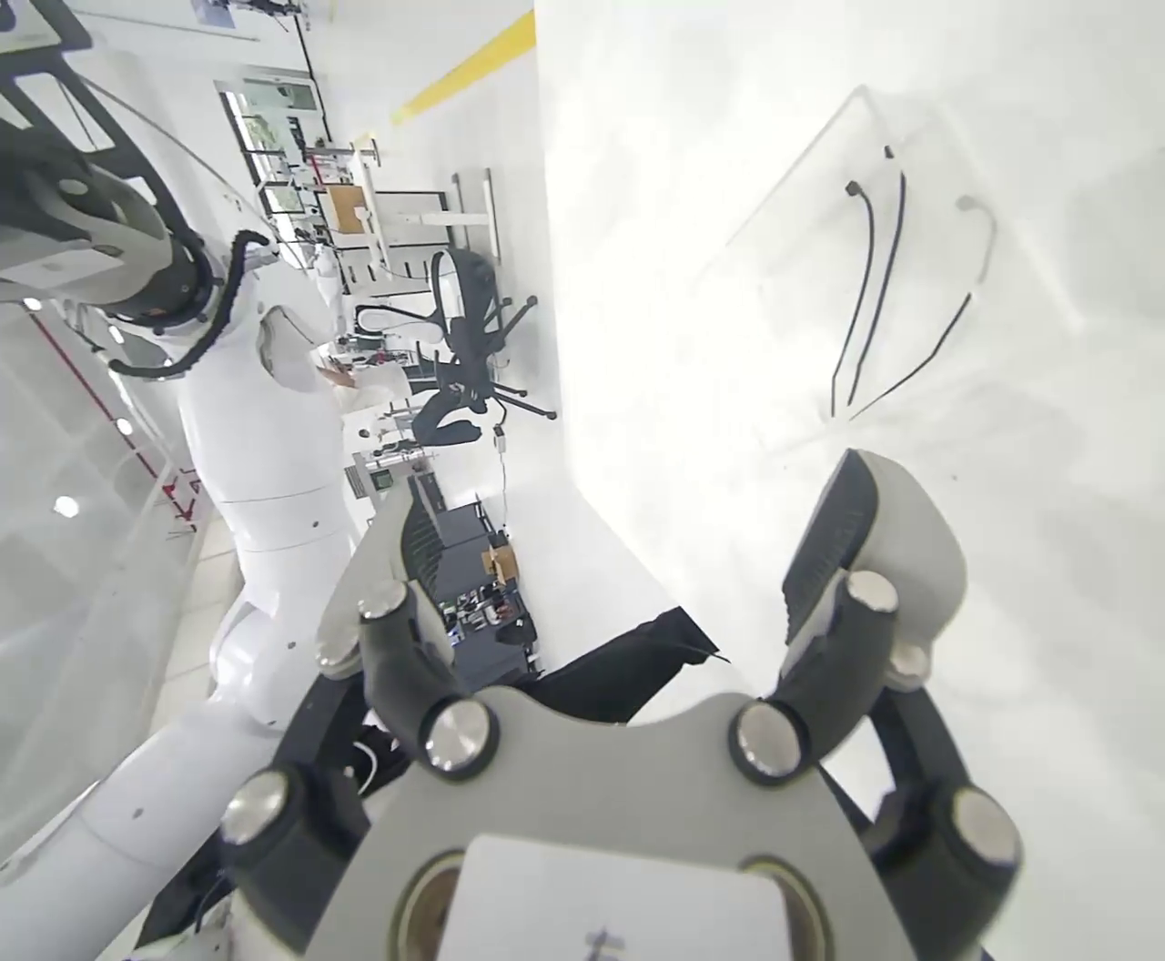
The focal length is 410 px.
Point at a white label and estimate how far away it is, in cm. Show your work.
Pixel: (528, 899)
Edges: (454, 898), (781, 898)
Apparent size = 781 − 454 = 327 px
True size ≈ 3.7 cm
Distance = focal length × true size ÷ apparent size = 410 × 3.7 ÷ 327 = 4.6 cm
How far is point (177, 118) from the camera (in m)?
4.354
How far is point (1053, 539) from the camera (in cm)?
13.5
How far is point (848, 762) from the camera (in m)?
0.237
